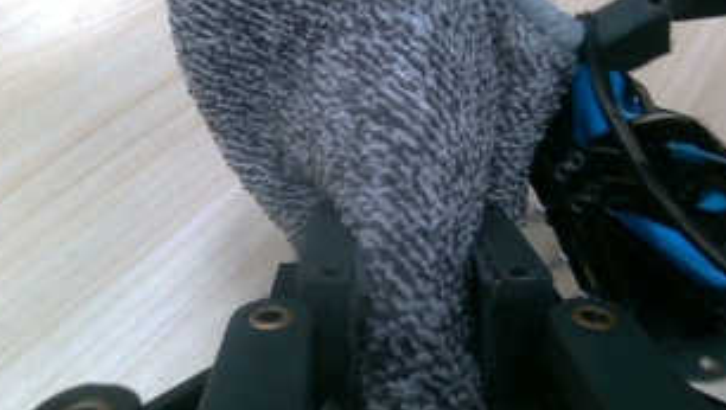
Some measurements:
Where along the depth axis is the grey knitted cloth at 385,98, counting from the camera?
0.087 m.

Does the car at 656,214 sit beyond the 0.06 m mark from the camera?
Yes

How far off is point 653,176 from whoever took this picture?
It's about 0.106 m away.

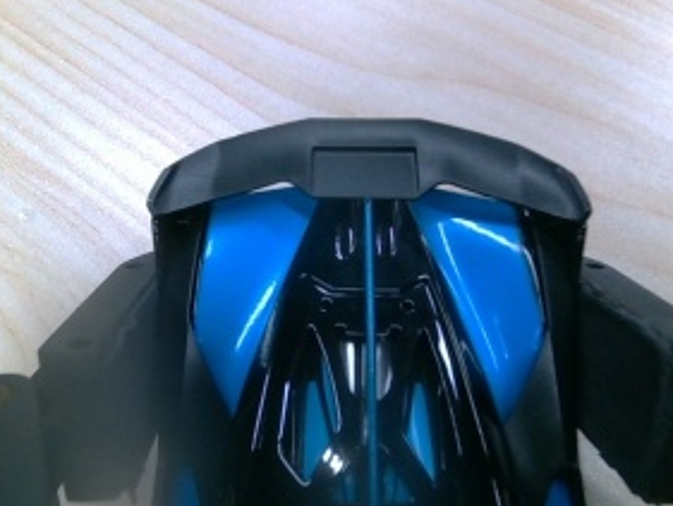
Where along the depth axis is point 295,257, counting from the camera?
0.074 m.

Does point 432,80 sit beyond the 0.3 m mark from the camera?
No

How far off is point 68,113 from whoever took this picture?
It's about 0.129 m away.

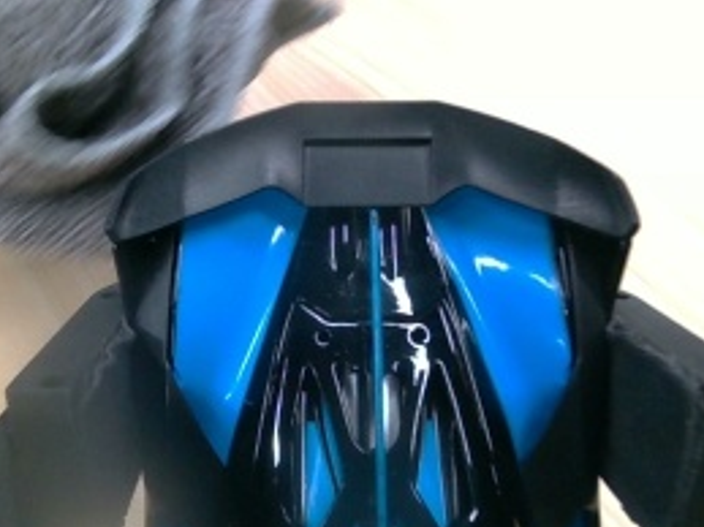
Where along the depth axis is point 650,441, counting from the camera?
0.072 m.

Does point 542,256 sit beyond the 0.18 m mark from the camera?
No

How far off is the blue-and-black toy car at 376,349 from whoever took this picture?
It's about 0.077 m away.

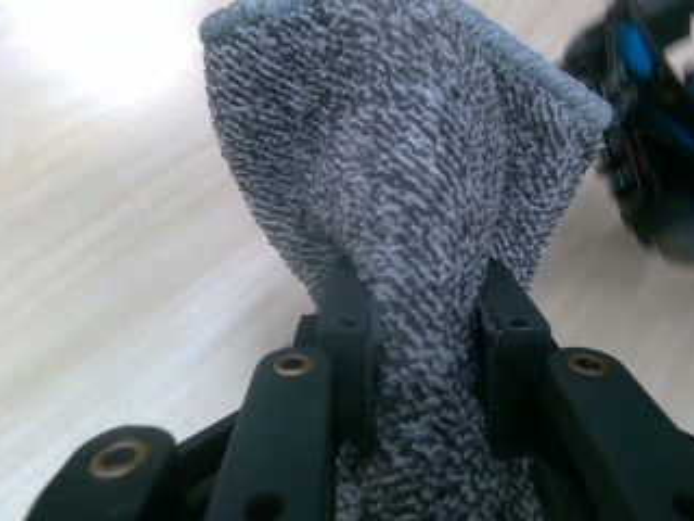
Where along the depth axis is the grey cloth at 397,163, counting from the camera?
0.087 m.

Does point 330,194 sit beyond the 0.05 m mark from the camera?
Yes

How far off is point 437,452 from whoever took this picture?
It's about 0.079 m away.

